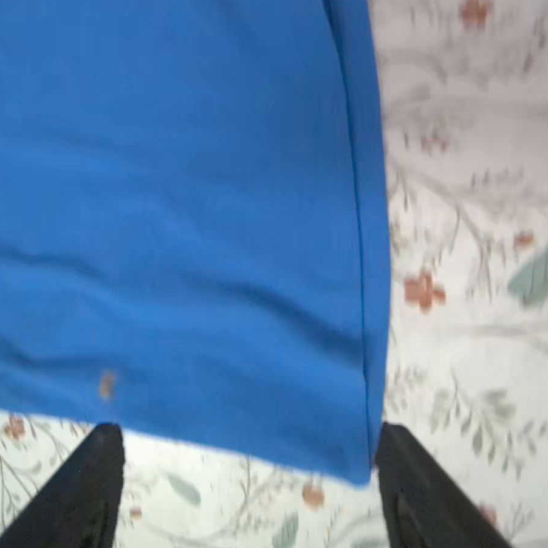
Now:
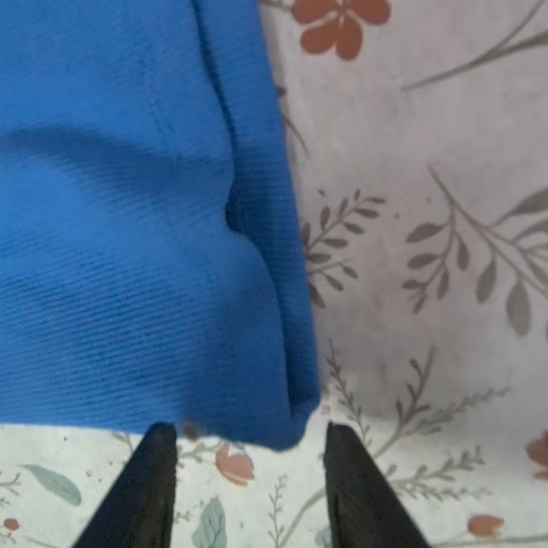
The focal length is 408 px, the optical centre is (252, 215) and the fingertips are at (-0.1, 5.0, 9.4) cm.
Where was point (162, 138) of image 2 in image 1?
[332, 323]
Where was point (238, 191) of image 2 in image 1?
[361, 355]
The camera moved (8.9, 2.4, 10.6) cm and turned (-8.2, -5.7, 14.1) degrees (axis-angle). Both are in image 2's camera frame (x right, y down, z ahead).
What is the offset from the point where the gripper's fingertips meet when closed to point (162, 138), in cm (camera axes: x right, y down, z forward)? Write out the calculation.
In image 1: (332, 323)
Lens distortion: small
With the camera's turn undone = (332, 323) rotated by (8.2, 5.7, -14.1) degrees = (389, 237)
Parallax in x = 389 - 162 = 227 px
Pixels from centre = 389 - 252 = 137 px
Depth = (focal length × move right - pixels from centre × move ahead) / parallax = (408 × 8.9 - 137 × 10.6) / 227 = (3631.2 - 1452.2) / 227 = 2179 / 227 = 9.6 cm
Right of the camera = (x - centre x) × depth / focal length = (162 - 252) × 9.6 / 408 = -2.1 cm
Down from the camera = (y - centre y) × depth / focal length = (138 - 215) × 9.6 / 408 = -1.8 cm
Offset = (right, down, depth) - fingertips = (-2.1, -1.8, 9.6) - (-0.1, 5.0, 9.4) = (-2.0, -6.8, 0.2) cm
Would the fingertips close on that exact spot? no
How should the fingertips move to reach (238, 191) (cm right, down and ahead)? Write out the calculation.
In image 1: (361, 355)
Lens distortion: small
With the camera's turn undone = (361, 355) rotated by (8.2, 5.7, -14.1) degrees = (425, 261)
Parallax in x = 425 - 238 = 187 px
Pixels from centre = 425 - 252 = 173 px
Depth = (focal length × move right - pixels from centre × move ahead) / parallax = (408 × 8.9 - 173 × 10.6) / 187 = (3631.2 - 1833.8) / 187 = 1797.4 / 187 = 9.6 cm
Right of the camera = (x - centre x) × depth / focal length = (238 - 252) × 9.6 / 408 = -0.3 cm
Down from the camera = (y - centre y) × depth / focal length = (191 - 215) × 9.6 / 408 = -0.6 cm
Offset = (right, down, depth) - fingertips = (-0.3, -0.6, 9.6) - (-0.1, 5.0, 9.4) = (-0.2, -5.6, 0.2) cm
Would the fingertips close on that exact spot? no
